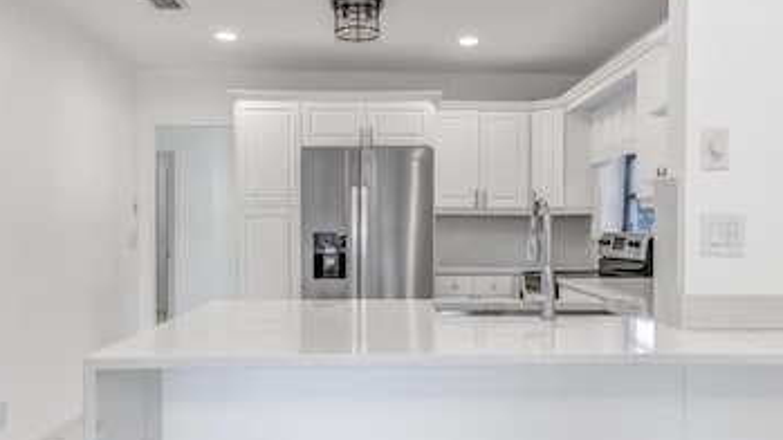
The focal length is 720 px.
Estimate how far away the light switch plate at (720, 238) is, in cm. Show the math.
Edges: (700, 236), (745, 236)
Physical span ≈ 12.6 cm
Span in the image = 745 - 700 = 45 px
Depth = focal length * physical span / span in the image = 720 * 12.6 / 45 = 201.6 cm
